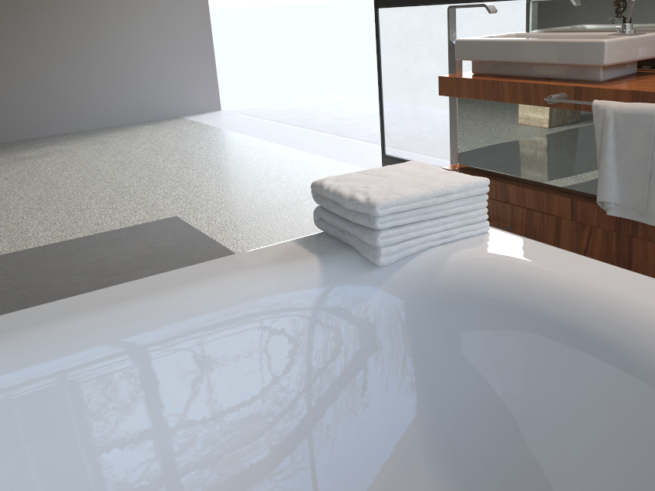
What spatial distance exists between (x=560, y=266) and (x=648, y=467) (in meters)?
0.41

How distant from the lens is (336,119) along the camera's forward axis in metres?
6.41

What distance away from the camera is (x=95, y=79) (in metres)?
6.78

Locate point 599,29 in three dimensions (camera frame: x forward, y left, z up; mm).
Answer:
(2697, -1087, 864)

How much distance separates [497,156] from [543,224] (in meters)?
0.36

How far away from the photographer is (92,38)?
21.9 ft

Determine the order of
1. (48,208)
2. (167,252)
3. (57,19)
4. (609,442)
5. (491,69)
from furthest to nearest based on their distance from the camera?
(57,19) > (48,208) > (167,252) > (491,69) > (609,442)

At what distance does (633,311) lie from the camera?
46.0 inches

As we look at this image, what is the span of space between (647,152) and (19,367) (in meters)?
1.78

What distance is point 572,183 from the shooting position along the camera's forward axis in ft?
8.13

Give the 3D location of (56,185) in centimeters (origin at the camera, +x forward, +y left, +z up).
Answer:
(461, 182, 41)

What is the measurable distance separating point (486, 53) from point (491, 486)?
6.17ft

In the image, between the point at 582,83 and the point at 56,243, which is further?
the point at 56,243

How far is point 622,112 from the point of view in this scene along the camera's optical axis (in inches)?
81.7

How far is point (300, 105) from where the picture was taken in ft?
24.6

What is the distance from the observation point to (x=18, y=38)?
6.33 m

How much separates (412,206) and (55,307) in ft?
2.44

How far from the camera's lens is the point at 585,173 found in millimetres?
2416

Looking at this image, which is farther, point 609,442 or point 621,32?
point 621,32

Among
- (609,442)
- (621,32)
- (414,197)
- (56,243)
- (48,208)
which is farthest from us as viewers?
(48,208)

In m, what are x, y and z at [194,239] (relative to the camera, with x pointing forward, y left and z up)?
(3.30, 0.64, 0.03)

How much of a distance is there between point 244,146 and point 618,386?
456 cm

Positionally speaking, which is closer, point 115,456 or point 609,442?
point 609,442
